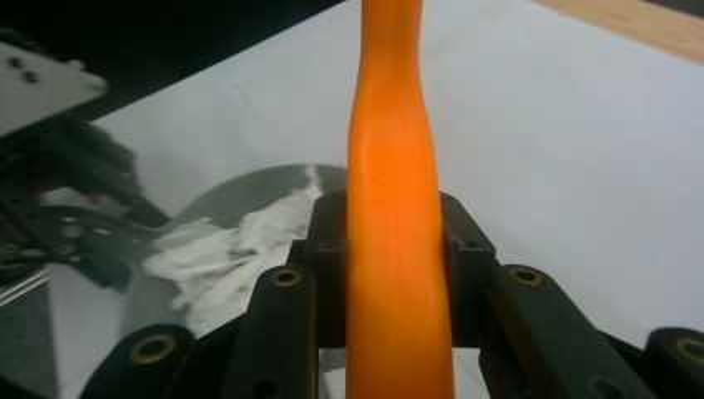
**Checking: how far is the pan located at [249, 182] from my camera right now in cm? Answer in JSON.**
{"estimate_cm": 24}

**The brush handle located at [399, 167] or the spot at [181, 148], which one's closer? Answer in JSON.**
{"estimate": "brush handle located at [399, 167]"}

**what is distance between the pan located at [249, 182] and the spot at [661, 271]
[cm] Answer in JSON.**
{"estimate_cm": 25}

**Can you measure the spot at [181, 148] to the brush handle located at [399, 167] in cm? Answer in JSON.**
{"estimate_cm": 28}

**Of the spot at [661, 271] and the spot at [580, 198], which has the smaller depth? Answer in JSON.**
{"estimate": "spot at [661, 271]"}

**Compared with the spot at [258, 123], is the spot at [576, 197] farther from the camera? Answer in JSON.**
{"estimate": false}

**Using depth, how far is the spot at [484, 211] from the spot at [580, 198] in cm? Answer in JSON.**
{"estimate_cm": 6}

